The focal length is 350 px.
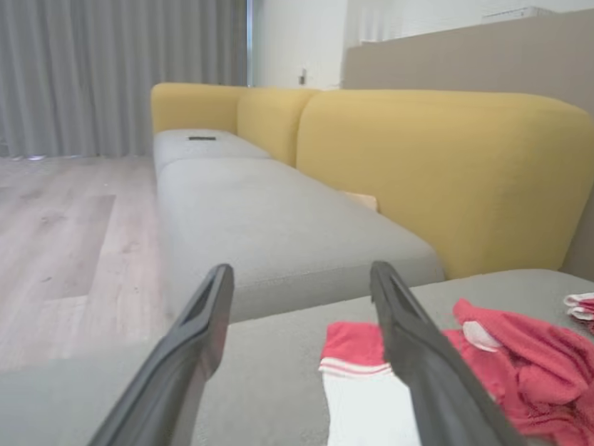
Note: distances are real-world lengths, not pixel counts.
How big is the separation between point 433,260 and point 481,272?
0.352 ft

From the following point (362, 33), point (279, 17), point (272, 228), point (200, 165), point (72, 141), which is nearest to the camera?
point (272, 228)

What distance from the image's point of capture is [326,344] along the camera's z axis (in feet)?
1.165

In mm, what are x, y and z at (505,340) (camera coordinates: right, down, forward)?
(182, 103, 293)

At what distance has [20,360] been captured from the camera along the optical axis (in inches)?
31.86

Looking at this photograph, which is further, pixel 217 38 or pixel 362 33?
pixel 217 38

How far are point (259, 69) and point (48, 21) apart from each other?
5.763 feet

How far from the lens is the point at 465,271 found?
2.572 ft

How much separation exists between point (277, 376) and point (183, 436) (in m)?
0.291

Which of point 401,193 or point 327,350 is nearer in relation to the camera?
point 327,350

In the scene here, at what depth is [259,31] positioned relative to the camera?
123.51 inches

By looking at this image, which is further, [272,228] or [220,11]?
[220,11]

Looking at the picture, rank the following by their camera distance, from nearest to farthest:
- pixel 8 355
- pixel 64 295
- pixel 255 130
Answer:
pixel 8 355
pixel 64 295
pixel 255 130

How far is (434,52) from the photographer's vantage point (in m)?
1.268

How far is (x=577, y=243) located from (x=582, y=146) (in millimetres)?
258

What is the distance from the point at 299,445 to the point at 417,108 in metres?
0.900

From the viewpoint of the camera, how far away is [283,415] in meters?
0.286

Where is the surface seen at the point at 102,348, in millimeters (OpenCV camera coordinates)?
(-503, 325, 876)

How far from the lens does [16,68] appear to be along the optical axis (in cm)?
286.5

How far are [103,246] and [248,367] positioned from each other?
133.5cm

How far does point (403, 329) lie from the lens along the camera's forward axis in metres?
0.076

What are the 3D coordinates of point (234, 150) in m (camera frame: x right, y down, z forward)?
(-0.302, -0.350, 1.728)

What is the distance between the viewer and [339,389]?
1.009ft
